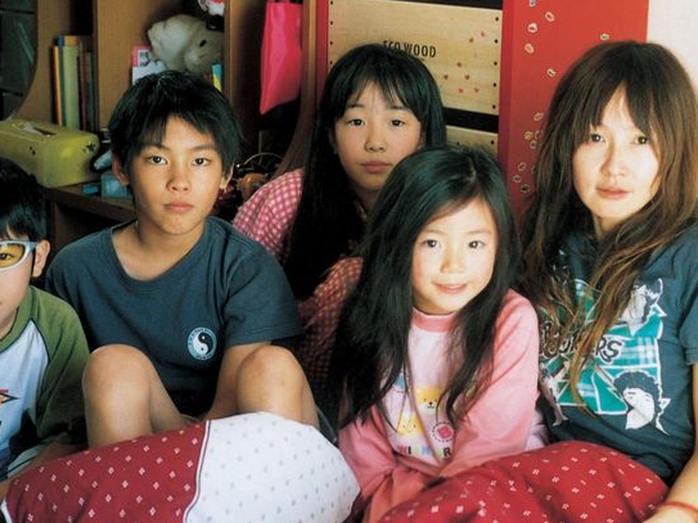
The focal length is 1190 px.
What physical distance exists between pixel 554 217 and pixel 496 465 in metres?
0.39

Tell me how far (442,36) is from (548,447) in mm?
889

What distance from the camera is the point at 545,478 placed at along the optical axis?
1416 mm

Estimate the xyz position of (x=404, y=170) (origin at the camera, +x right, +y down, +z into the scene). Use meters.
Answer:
(0.07, -0.12, 1.57)

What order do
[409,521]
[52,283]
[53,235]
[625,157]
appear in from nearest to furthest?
[409,521], [625,157], [52,283], [53,235]

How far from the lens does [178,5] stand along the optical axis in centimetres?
303

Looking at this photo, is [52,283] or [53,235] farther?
[53,235]

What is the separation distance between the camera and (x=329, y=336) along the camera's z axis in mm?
1885

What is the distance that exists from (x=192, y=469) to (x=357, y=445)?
0.29 m

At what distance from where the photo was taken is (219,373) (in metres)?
1.76

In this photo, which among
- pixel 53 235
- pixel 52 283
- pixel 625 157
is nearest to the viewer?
pixel 625 157

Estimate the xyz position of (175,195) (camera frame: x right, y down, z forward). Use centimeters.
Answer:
(-25, -10, 174)

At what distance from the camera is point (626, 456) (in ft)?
4.84

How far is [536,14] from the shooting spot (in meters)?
2.00

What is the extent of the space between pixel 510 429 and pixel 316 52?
3.52 feet

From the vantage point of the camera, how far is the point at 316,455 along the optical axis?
4.97 ft

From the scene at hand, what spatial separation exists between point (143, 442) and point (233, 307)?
1.13 feet

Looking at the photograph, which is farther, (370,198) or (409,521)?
(370,198)

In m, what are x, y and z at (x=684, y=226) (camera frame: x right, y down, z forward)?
(0.43, -0.04, 1.53)

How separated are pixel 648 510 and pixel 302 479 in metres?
0.42

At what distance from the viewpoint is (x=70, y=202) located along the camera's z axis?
280 centimetres

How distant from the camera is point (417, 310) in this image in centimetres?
159
